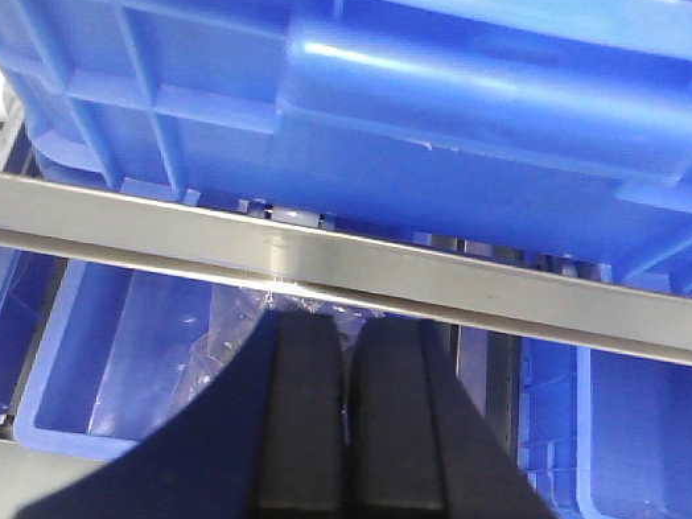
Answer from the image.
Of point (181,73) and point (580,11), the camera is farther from point (181,73).
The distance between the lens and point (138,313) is 76.6 centimeters.
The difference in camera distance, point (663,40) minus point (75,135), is -11.4 centimeters.
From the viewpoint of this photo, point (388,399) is 9.7 centimeters away.
